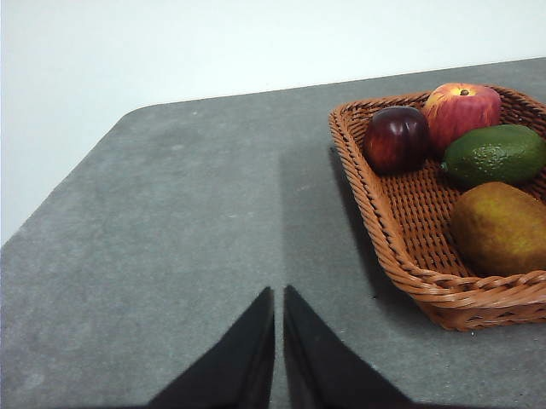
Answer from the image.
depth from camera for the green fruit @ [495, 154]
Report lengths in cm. 31.4 centimetres
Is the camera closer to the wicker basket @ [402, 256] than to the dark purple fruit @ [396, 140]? yep
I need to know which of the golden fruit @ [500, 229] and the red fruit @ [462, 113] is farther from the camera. the red fruit
